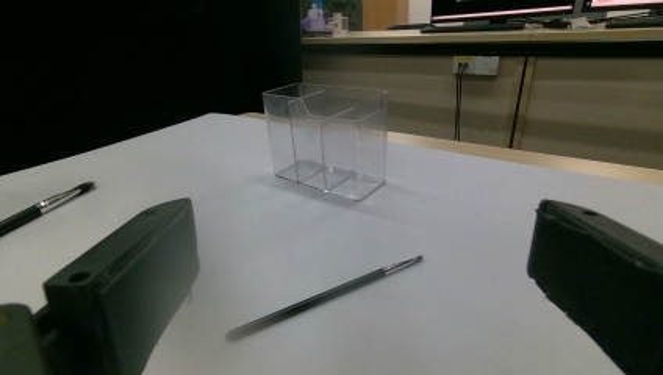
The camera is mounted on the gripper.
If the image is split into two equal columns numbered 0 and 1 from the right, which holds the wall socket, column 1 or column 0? column 0
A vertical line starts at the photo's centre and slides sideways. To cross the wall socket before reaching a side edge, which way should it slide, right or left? right
